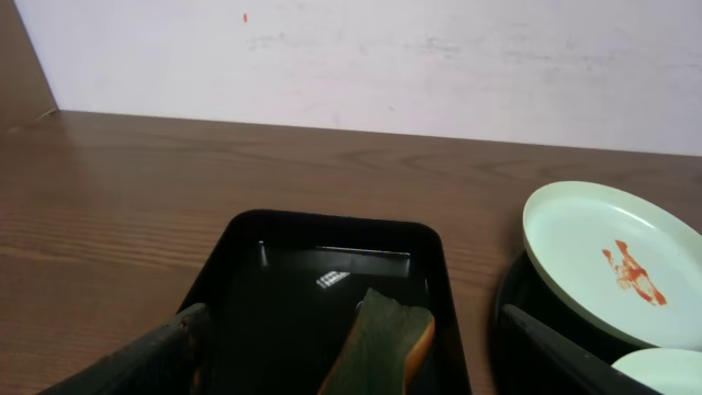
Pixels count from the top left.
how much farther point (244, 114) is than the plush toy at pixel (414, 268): Not in frame.
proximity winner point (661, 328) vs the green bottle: Green bottle not visible.
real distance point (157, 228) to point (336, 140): 29.9 centimetres.
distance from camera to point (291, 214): 33.6 centimetres.
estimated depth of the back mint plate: 33.1 centimetres.
